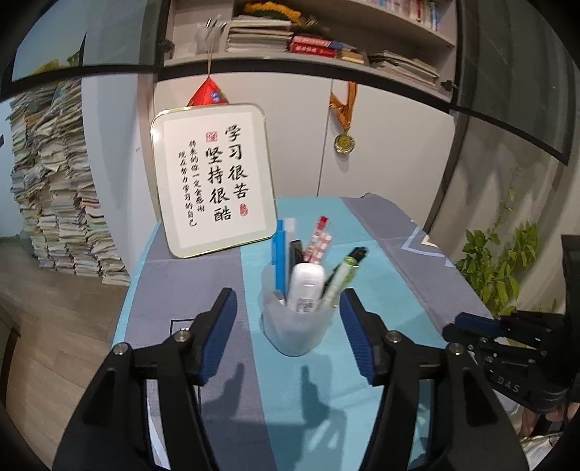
Which of the spot at column 352, row 192 or the spot at column 316, row 409 is the shorter distance from the camera? Answer: the spot at column 316, row 409
The spot at column 232, row 174 — depth? Answer: 34.4 cm
Answer this for the image: the spot at column 437, row 308 closer to the camera than the spot at column 388, row 178? Answer: yes
